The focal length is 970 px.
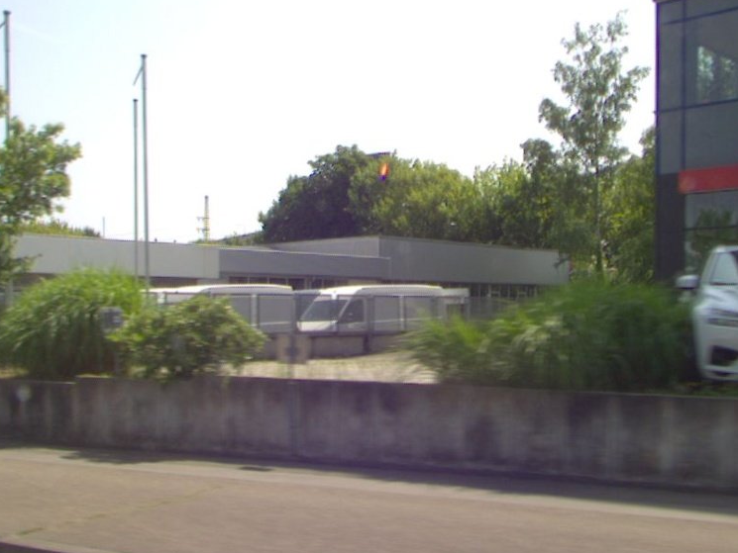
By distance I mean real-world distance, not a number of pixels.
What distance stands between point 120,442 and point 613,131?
5460cm

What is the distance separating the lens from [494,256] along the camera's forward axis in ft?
201

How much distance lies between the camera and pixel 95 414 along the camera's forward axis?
12.1 meters

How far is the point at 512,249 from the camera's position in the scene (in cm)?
6281

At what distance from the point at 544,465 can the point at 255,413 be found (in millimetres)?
3395

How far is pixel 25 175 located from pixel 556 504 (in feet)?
32.2

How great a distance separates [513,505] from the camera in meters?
7.82

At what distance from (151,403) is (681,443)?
20.3ft

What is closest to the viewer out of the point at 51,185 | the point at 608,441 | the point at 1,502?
the point at 1,502

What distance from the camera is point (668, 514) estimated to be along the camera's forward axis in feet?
24.1

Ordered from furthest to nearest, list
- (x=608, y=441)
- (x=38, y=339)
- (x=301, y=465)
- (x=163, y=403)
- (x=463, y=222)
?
(x=463, y=222) > (x=38, y=339) > (x=163, y=403) > (x=301, y=465) > (x=608, y=441)

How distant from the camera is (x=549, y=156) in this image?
62021 millimetres

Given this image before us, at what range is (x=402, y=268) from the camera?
54832 millimetres

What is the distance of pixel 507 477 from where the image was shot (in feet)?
30.1

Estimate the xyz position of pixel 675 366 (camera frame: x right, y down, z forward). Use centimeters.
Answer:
(309, 89, 996)

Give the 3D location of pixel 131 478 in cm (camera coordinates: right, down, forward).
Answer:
(-234, 191, 935)

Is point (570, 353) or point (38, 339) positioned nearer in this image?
point (570, 353)

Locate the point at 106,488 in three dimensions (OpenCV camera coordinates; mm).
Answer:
(-2417, 1868, 8734)

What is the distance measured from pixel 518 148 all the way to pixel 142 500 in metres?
54.9

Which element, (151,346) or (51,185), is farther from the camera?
(51,185)

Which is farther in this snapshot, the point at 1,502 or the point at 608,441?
the point at 608,441

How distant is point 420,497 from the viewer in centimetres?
814

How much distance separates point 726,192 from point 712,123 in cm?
150
